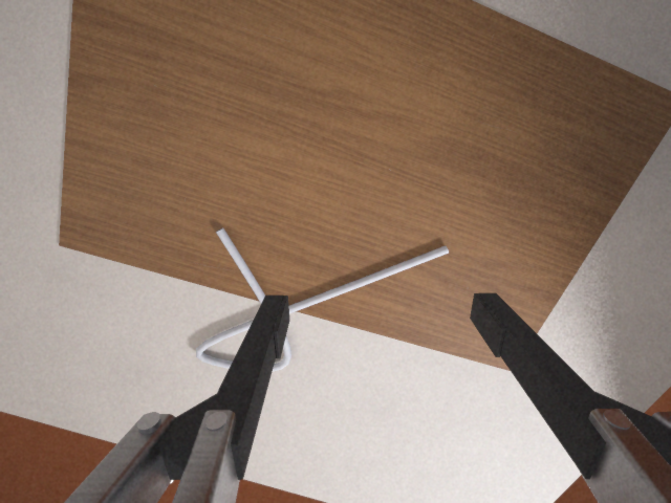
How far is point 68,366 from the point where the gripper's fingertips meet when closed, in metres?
0.307

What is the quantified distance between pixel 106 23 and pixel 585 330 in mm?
433

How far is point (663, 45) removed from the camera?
0.210m

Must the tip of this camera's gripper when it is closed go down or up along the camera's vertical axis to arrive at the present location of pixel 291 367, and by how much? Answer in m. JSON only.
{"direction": "down", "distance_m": 0.083}

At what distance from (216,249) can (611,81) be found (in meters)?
0.304

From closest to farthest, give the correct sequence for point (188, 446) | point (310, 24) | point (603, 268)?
point (188, 446) < point (310, 24) < point (603, 268)

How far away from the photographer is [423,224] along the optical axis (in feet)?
0.803

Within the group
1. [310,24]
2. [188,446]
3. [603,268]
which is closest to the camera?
[188,446]

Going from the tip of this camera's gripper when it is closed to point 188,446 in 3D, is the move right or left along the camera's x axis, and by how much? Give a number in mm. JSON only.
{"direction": "left", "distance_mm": 50}

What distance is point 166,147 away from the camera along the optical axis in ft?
0.721

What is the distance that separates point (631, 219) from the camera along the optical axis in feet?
0.823

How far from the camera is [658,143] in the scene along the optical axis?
230 mm

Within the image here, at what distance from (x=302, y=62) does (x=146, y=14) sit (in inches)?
3.84

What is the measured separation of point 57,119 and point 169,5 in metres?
0.108

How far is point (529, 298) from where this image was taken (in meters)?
0.270

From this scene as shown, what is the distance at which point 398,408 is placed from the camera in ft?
1.015

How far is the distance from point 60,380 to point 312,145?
0.308 meters

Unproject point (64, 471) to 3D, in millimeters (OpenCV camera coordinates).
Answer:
(-1370, 1110, 1599)

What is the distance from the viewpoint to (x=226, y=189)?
23.1 cm

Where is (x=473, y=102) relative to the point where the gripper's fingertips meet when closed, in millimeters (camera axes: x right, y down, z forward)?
(76, -124, 88)

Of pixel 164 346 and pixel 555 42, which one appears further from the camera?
pixel 164 346

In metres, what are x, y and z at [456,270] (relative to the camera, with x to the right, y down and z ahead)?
(0.099, 0.016, 0.259)

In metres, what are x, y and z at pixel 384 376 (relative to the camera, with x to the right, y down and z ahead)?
(0.046, 0.117, 0.296)

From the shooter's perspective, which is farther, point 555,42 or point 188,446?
point 555,42

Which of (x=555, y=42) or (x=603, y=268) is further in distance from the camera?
(x=603, y=268)

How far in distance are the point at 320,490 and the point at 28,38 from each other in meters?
0.457

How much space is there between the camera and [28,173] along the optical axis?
0.736ft
